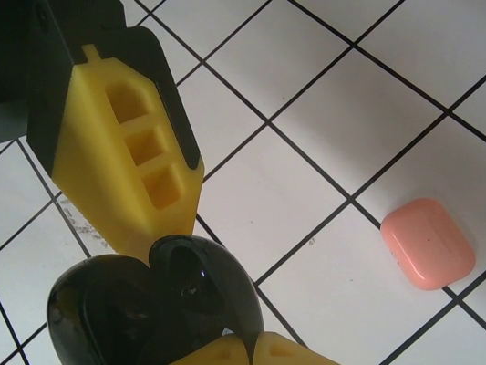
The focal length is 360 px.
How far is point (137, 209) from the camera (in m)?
0.09
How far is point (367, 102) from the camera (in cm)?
29.4
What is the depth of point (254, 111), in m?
0.32
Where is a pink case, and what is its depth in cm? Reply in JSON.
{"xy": [432, 251], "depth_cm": 23.3}
